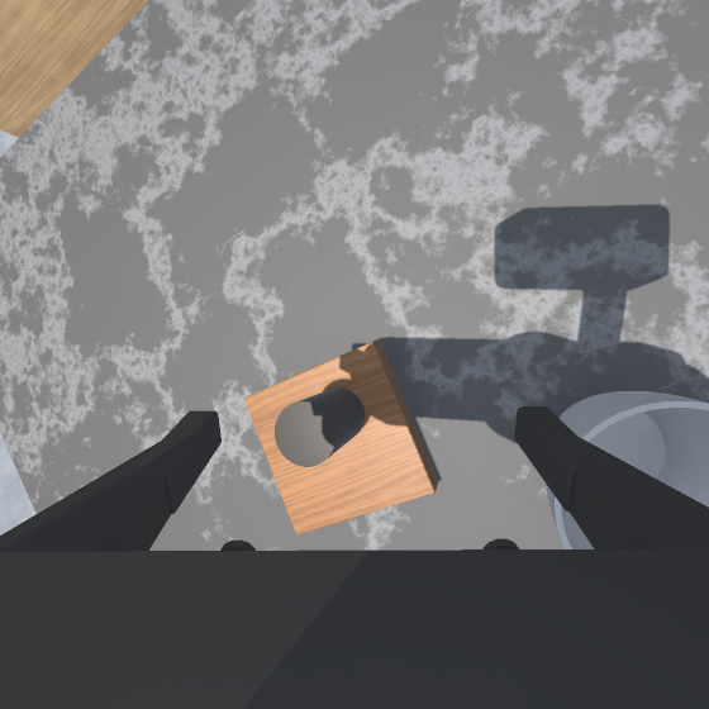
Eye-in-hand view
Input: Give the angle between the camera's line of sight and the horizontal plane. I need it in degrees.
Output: 73
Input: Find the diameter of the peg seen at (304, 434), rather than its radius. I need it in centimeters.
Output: 2.8
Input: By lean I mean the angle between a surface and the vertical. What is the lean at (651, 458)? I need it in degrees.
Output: 90
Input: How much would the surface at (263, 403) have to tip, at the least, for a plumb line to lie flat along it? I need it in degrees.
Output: 90
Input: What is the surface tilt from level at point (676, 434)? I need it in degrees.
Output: 77
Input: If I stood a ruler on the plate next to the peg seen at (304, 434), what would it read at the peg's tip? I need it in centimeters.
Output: 4.7
